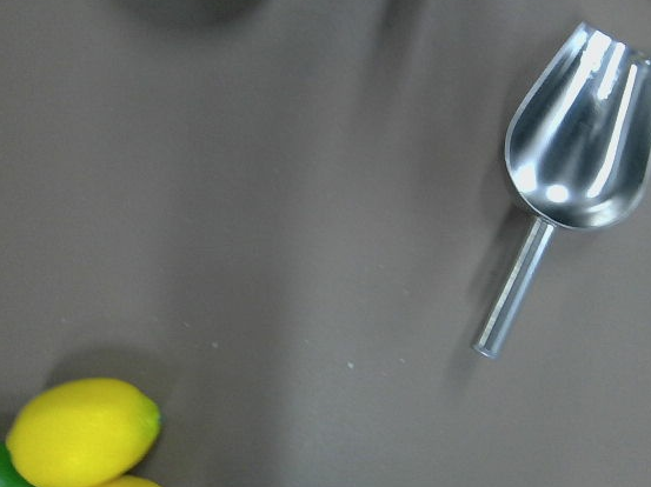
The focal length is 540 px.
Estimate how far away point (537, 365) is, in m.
0.395
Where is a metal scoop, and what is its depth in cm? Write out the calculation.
Pixel: (584, 126)
Edges: (512, 183), (625, 217)
Apparent size = sqrt((625 - 512)**2 + (217 - 183)**2) = 118 px
Actual size ~ 7.6 cm
Distance = focal length * actual size / apparent size = 540 * 7.6 / 118 = 34.8 cm
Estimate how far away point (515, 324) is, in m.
0.393
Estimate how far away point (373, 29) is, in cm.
38.0
